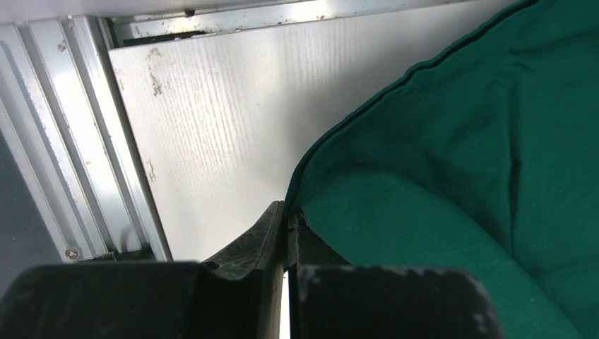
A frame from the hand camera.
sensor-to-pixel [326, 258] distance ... 3.3 inches
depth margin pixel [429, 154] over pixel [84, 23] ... 2.0 inches
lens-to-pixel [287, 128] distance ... 10.0 inches
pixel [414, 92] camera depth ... 9.7 inches
